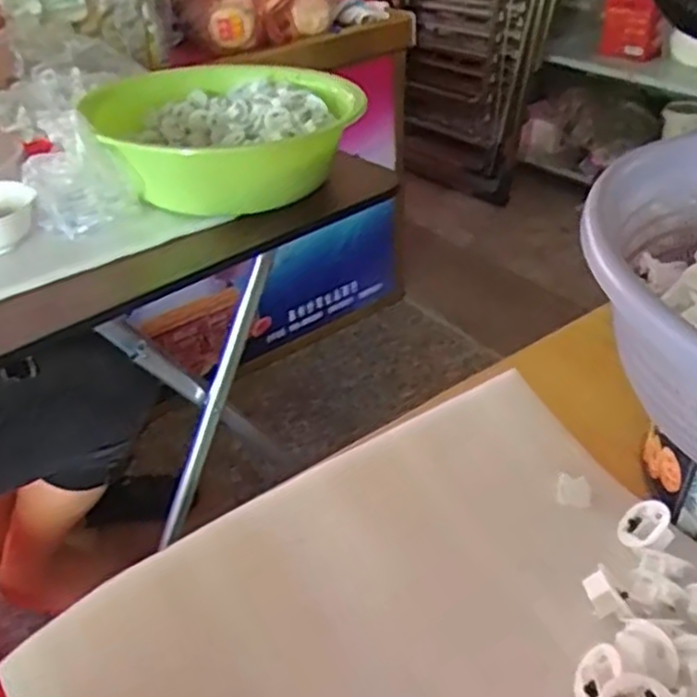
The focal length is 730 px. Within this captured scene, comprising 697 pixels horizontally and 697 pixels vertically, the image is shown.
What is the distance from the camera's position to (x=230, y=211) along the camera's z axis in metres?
0.884

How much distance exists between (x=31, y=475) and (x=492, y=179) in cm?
181.3

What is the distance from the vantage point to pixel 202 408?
3.298 ft

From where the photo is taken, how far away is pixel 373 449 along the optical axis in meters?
0.466

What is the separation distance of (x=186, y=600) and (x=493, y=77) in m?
2.020

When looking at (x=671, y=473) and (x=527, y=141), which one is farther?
(x=527, y=141)

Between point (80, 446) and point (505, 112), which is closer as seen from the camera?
point (80, 446)

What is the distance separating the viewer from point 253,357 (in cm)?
174.3

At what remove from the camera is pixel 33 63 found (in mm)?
1054

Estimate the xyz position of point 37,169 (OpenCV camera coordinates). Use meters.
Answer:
(-0.342, -0.197, 0.804)

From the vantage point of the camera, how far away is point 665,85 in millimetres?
2097

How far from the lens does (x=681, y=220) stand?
492 millimetres

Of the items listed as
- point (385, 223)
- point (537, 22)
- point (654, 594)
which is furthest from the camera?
point (537, 22)

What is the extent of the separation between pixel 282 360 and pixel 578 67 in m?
1.278

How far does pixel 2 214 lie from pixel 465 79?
1673 millimetres

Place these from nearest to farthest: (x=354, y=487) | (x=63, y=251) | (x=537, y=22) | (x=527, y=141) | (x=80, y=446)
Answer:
(x=354, y=487) → (x=63, y=251) → (x=80, y=446) → (x=537, y=22) → (x=527, y=141)

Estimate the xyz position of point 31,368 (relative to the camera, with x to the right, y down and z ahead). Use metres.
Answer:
(-0.373, 0.023, 0.861)

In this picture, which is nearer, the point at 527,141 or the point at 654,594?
the point at 654,594

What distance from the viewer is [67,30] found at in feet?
3.885

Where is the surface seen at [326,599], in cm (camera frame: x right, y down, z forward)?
(-1.3, 15.1, 44.1)

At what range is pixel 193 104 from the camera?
0.976 meters

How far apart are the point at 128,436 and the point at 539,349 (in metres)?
0.573

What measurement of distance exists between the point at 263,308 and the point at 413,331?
0.366m
